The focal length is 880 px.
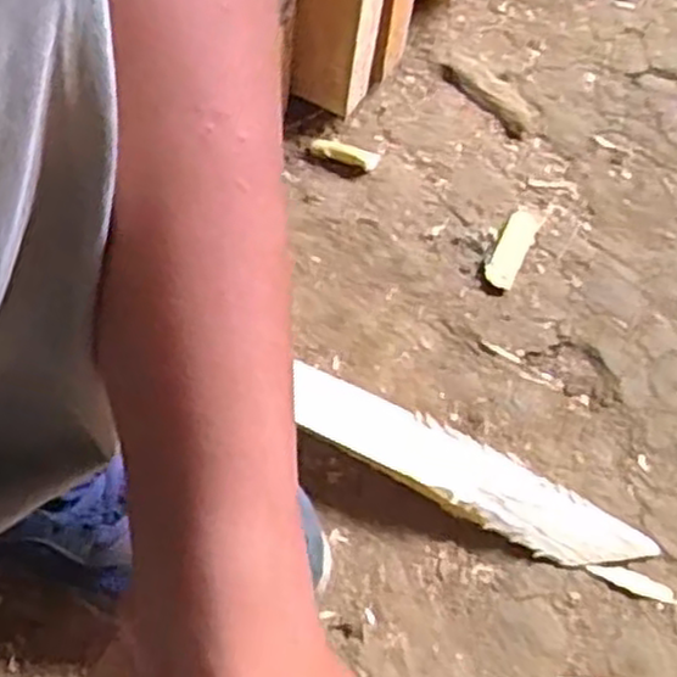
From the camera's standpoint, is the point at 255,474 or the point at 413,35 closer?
the point at 255,474

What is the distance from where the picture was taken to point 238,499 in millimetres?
204

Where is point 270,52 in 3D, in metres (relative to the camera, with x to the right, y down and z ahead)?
(-0.016, -0.068, 0.212)

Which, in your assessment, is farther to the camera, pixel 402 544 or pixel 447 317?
pixel 447 317

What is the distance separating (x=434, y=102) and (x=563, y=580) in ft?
1.116

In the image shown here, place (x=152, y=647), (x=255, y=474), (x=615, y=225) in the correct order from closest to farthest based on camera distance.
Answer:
(x=255, y=474) → (x=152, y=647) → (x=615, y=225)

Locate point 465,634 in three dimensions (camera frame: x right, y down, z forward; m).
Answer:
(0.071, 0.166, 0.498)

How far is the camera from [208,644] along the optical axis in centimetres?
20.8

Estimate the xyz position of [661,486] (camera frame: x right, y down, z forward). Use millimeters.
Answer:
(193, 88, 534)

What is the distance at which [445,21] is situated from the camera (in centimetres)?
67.0

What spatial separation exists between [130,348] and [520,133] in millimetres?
480

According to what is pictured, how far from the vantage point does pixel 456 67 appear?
0.652 metres

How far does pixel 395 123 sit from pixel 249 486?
0.473 metres

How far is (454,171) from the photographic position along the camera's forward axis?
61.7cm

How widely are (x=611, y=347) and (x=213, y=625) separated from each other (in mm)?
420

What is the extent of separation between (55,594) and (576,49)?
0.522 m

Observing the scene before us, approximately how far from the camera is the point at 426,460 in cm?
50.3

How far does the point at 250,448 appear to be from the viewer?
20.5 centimetres

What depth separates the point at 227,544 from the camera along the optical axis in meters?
0.205

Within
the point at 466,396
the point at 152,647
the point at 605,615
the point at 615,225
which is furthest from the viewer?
the point at 615,225

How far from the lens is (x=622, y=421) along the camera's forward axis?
55.1 centimetres

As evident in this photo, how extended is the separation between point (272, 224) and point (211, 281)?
2.0cm

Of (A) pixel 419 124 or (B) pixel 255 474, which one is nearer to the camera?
(B) pixel 255 474
